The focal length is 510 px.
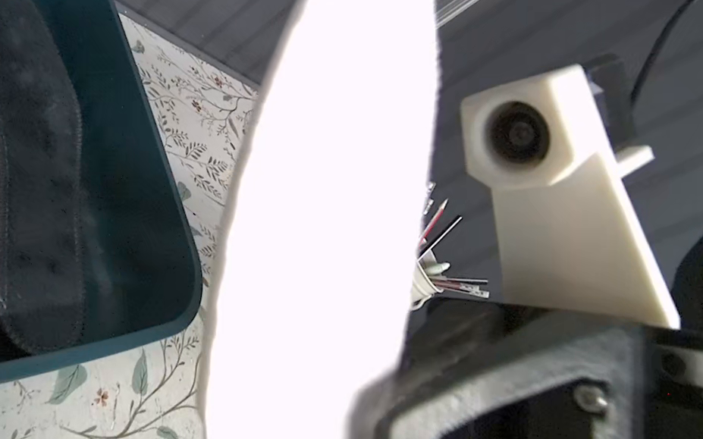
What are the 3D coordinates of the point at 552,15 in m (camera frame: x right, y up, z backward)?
(0.248, 0.251, -0.766)

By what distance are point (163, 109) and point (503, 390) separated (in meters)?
0.45

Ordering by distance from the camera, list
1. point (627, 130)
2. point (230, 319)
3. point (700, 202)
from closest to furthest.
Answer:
1. point (230, 319)
2. point (627, 130)
3. point (700, 202)

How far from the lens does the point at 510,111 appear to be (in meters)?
0.18

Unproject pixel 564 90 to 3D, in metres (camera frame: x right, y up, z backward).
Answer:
(0.058, 0.035, -0.170)

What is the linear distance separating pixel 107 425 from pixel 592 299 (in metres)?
0.26

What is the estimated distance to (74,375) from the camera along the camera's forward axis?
0.28m

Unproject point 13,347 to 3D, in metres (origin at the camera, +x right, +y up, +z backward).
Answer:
(-0.182, -0.066, -0.241)

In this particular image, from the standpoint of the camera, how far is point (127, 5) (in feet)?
1.76

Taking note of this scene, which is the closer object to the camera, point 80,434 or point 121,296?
point 80,434

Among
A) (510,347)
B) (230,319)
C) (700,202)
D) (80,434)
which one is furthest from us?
(700,202)

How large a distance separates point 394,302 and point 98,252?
25.3 cm

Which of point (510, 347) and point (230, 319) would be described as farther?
point (510, 347)

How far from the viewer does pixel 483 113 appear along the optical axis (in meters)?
0.18

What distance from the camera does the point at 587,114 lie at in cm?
17.2

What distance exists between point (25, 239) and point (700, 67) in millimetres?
746

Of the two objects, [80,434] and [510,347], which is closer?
[510,347]

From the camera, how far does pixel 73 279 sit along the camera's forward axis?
0.882ft

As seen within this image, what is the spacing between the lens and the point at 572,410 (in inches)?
6.08

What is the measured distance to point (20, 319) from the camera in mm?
226

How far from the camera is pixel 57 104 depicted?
12.11 inches

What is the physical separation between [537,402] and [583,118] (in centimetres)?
7.7

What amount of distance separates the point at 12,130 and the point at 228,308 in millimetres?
262
